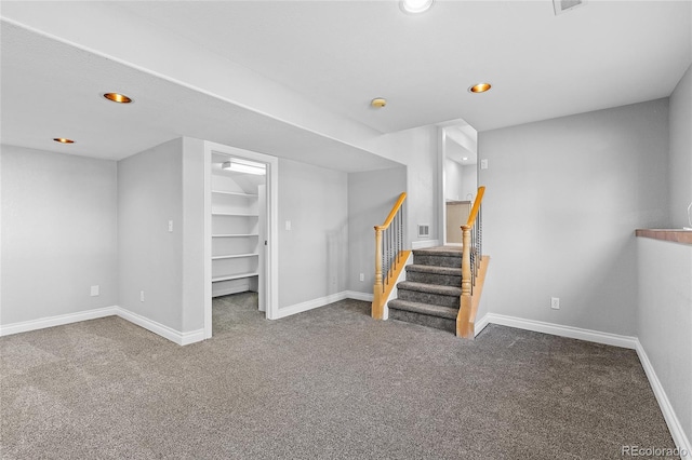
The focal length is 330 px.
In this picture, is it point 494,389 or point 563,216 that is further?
point 563,216

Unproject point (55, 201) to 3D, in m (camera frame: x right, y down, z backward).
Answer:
(-3.45, -0.34, -3.93)

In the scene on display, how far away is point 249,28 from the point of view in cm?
198

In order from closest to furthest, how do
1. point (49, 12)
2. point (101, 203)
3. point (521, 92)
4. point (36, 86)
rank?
point (49, 12) → point (36, 86) → point (521, 92) → point (101, 203)

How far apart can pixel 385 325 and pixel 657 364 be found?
2.30m

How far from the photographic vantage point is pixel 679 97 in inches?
105

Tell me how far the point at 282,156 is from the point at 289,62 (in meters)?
1.88

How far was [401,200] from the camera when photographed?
4.58m

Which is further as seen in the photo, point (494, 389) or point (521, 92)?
point (521, 92)

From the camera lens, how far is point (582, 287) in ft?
11.1

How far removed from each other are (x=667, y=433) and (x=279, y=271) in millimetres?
3630

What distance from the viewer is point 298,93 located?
2893mm

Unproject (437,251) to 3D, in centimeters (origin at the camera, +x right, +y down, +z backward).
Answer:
(125, 29, -452)

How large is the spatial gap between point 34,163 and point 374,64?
405cm

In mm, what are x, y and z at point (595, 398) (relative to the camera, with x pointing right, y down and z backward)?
(1640, 1113, -2176)

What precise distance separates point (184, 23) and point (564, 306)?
162 inches

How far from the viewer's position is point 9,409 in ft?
6.89

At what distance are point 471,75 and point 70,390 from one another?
3.73 metres

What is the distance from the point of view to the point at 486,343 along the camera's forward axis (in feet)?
10.6

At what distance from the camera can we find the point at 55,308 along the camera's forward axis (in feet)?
12.9

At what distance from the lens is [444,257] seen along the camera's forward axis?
4.38 metres

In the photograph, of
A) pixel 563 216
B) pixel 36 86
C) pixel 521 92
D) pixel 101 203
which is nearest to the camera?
pixel 36 86

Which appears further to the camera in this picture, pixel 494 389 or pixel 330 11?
pixel 494 389
